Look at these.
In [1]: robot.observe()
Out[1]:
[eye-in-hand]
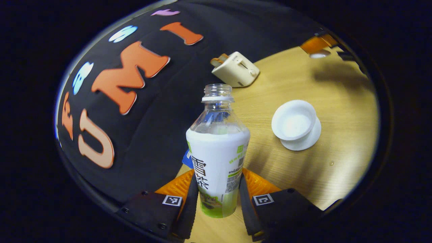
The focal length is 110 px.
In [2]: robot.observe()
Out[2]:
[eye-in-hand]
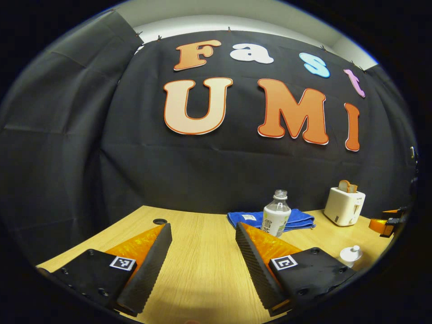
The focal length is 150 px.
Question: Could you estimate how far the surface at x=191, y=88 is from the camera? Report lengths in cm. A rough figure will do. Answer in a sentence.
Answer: The surface at x=191, y=88 is at a depth of 58 cm.

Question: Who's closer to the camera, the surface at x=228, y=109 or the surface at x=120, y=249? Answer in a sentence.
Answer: Of the surface at x=228, y=109 and the surface at x=120, y=249, the camera is closer to the surface at x=120, y=249.

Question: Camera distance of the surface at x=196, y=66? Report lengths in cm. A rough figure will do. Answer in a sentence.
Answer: The scene depth at the surface at x=196, y=66 is 59 cm.

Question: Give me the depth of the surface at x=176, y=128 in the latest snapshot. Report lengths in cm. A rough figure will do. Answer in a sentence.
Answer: Seen from the camera, the surface at x=176, y=128 in the latest snapshot lies at a depth of 59 cm.

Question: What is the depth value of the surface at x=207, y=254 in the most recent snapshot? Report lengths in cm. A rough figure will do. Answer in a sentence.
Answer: The scene depth at the surface at x=207, y=254 in the most recent snapshot is 33 cm.

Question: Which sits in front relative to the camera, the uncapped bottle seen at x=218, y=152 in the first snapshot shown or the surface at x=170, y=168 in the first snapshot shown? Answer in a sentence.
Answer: The uncapped bottle seen at x=218, y=152 in the first snapshot shown and the surface at x=170, y=168 in the first snapshot shown differ in depth, and the closer of them is the uncapped bottle seen at x=218, y=152 in the first snapshot shown.

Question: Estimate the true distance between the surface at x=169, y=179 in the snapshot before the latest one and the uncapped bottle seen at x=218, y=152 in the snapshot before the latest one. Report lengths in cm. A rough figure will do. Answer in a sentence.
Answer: The segment joining the surface at x=169, y=179 in the snapshot before the latest one and the uncapped bottle seen at x=218, y=152 in the snapshot before the latest one has a length of 56 cm.

